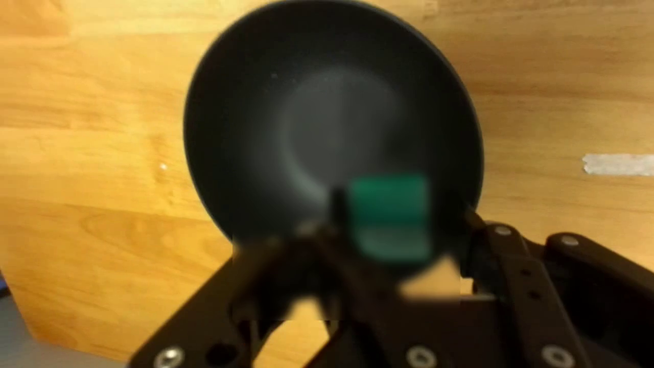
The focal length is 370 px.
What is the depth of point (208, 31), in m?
0.264
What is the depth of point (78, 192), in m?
0.368
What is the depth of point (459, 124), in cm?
20.1
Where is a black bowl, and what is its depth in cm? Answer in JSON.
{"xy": [229, 128], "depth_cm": 25.0}
